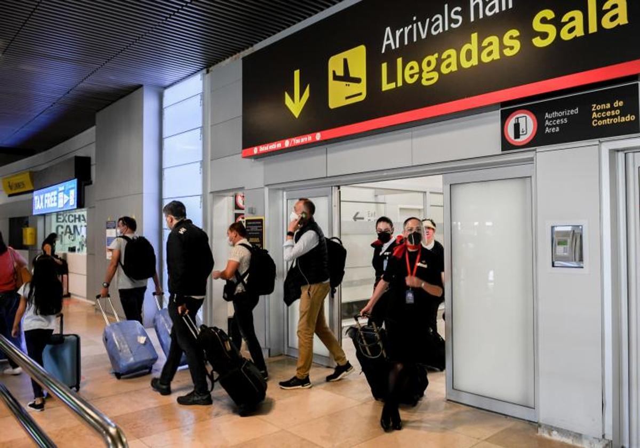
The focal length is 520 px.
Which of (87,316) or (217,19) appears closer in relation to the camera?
(217,19)

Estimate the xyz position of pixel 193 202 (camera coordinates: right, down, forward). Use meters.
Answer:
(-1.78, -0.30, 7.34)

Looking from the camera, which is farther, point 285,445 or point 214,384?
point 214,384

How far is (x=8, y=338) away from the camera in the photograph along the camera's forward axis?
514 centimetres

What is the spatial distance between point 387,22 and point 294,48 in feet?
4.39

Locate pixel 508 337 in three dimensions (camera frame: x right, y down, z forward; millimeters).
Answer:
(1394, 838, 3869)

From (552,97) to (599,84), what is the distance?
0.98ft

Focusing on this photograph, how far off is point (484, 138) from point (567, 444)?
211 centimetres

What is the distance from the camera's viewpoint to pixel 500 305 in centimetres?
391

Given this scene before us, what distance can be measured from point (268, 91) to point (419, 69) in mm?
2134

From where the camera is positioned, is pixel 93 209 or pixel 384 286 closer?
pixel 384 286

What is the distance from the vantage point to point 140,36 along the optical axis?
614 cm

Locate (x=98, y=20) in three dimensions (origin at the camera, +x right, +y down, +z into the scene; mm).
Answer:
(-2410, -2219, 5707)

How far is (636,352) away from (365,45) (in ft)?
10.5

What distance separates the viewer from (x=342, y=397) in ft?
14.3

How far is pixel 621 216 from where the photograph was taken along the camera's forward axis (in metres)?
3.24

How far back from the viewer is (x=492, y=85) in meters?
3.69

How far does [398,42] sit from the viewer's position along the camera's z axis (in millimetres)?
4371

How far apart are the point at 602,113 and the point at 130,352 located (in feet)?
14.4

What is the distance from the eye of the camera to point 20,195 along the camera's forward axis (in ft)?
51.7

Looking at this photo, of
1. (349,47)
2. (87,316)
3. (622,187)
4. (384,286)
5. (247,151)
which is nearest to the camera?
(622,187)

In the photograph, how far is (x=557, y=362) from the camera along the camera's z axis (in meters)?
3.39

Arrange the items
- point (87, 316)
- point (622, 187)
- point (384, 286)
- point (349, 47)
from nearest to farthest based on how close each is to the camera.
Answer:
point (622, 187), point (384, 286), point (349, 47), point (87, 316)
